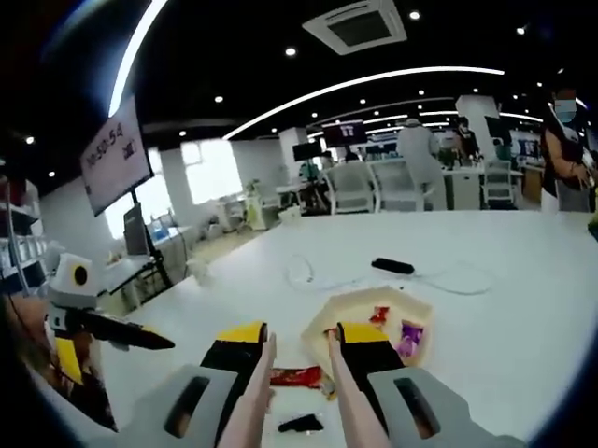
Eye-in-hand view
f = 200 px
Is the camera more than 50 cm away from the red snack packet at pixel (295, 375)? No
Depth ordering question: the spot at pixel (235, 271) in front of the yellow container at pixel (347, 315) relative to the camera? No
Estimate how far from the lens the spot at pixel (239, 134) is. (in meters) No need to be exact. 5.11
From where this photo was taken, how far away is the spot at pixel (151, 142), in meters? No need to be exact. 3.25
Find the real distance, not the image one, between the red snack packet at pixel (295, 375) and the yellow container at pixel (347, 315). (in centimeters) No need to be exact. 15
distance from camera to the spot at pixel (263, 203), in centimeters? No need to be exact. 382
